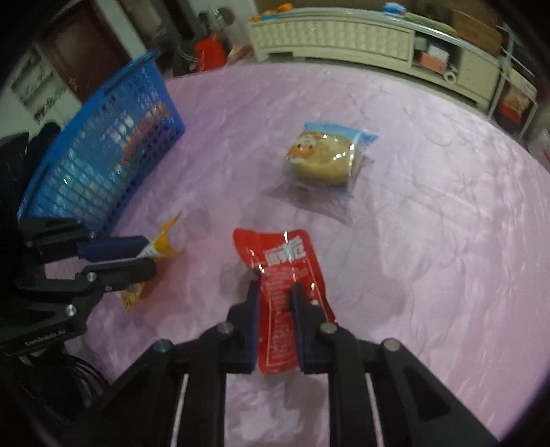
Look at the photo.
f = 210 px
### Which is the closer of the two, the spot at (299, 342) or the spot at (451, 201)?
spot at (299, 342)

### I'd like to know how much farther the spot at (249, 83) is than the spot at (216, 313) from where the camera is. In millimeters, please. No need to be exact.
121

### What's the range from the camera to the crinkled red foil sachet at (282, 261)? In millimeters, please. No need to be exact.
126

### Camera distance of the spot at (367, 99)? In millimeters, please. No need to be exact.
191

